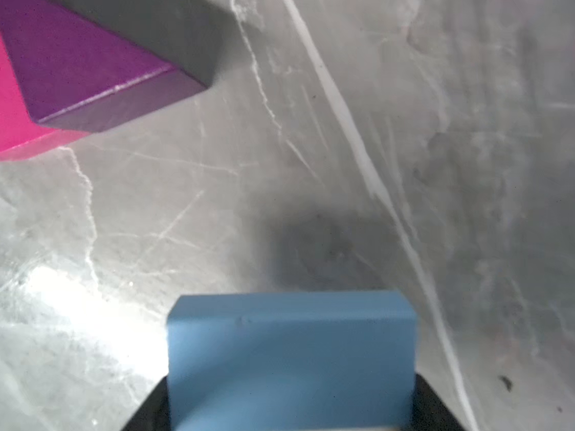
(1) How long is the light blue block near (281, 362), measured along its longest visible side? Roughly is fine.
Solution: 58 millimetres
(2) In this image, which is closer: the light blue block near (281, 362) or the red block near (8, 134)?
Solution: the light blue block
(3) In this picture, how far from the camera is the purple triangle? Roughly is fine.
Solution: 93 millimetres
